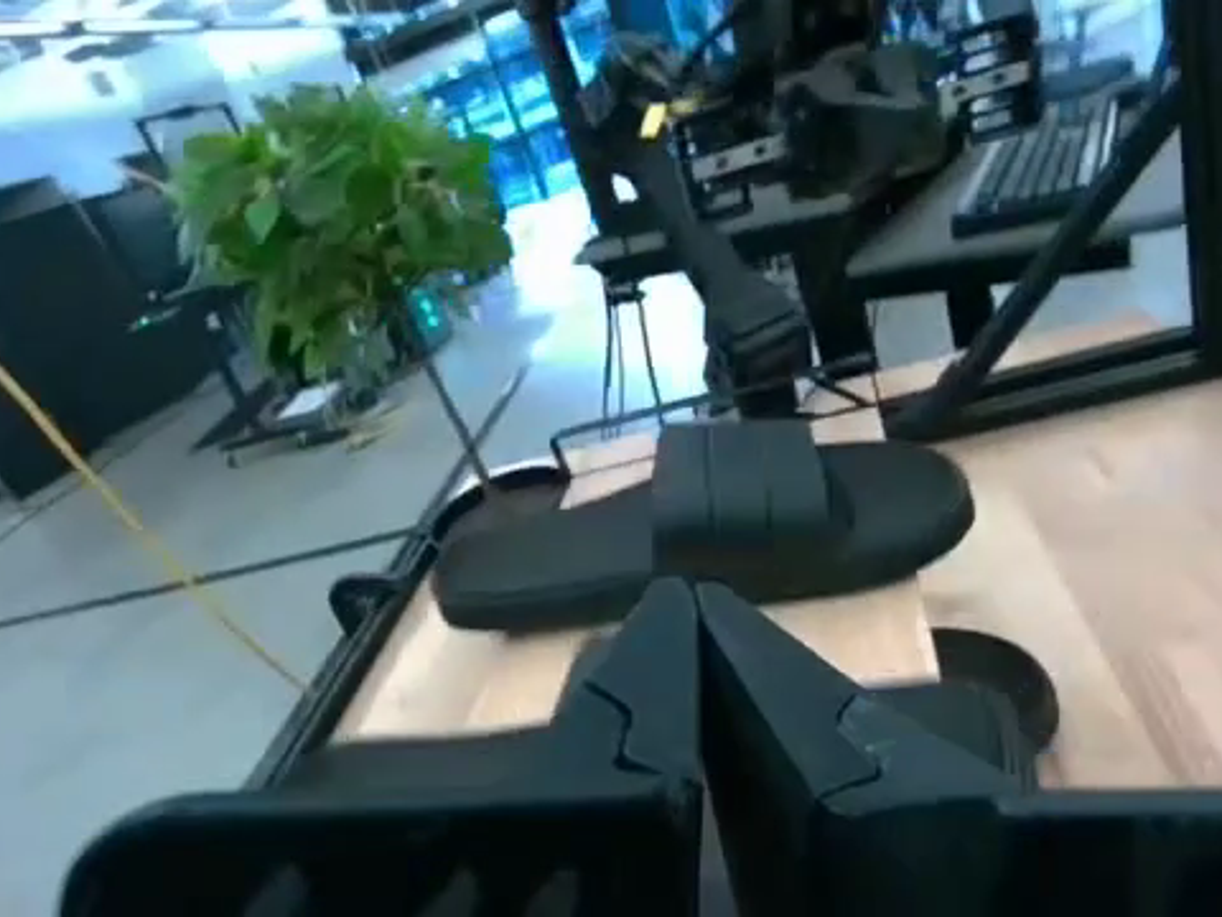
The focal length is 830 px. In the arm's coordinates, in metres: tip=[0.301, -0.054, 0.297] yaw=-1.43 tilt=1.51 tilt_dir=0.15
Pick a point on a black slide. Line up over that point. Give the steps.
Black slide: at (772, 513)
Going straight down, the gripper lands: below the image
Offset right in the image ≈ 0.025 m
Offset up in the image ≈ 0.217 m
Image right, in the arm's axes = (cos(yaw), sin(yaw)) = (cos(-1.43), sin(-1.43)) = (0.140, -0.990)
Image up, in the arm's axes = (-sin(yaw), cos(yaw)) = (0.990, 0.140)
Move = offset right × image right + offset up × image up = 0.025 × (0.140, -0.990) + 0.217 × (0.990, 0.140) = (0.218, 0.006) m
Goal = tip + move = (0.301, -0.054) + (0.218, 0.006) = (0.519, -0.048) m
Length of the move = √(0.218² + 0.006²) = 0.218 m
Lined up before the move (within 0.02 m)? 0.218 ≥ 0.02, so no
